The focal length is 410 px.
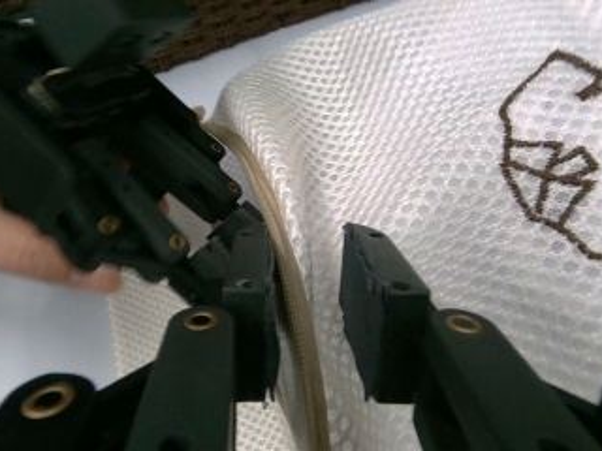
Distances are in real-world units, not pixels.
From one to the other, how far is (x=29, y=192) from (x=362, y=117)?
155 mm

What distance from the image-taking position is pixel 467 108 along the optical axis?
0.689 ft

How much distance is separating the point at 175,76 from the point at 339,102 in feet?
0.551

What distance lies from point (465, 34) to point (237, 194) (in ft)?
0.462

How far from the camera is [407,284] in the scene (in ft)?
0.259

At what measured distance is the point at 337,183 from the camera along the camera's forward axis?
0.205m

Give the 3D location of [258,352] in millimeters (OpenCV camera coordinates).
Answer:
(-8, 23, 75)

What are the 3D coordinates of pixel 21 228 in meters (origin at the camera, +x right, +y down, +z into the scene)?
(-0.099, 0.001, 0.135)

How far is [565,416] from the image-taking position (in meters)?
0.052

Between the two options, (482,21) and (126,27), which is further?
(482,21)

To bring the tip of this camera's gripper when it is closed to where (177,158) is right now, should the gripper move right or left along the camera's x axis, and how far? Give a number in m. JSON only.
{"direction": "left", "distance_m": 0.050}

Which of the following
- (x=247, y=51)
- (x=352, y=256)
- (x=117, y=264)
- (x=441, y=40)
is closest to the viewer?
(x=352, y=256)

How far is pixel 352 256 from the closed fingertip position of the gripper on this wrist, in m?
0.020

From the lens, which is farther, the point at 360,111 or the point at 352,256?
the point at 360,111

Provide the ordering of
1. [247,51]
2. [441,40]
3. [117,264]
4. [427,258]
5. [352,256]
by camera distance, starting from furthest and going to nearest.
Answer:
1. [247,51]
2. [441,40]
3. [427,258]
4. [117,264]
5. [352,256]

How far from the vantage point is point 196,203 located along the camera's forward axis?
17.1 centimetres

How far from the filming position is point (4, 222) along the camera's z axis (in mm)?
134

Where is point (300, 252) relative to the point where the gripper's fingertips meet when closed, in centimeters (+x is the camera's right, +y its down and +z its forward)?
(0.0, 0.0, 1.9)

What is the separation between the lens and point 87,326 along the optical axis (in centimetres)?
21.9

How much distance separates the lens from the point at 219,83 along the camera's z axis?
1.007 feet

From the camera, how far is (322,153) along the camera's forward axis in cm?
20.5

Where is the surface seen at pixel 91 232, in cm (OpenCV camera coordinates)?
(-6.0, 0.2, 11.1)

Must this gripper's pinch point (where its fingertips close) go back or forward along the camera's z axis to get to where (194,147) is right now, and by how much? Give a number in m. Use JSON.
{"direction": "forward", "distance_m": 0.061}

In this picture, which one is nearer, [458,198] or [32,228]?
[32,228]

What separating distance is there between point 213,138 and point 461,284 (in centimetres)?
12.6

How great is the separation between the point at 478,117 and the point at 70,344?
0.245 meters

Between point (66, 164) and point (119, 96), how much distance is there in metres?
0.044
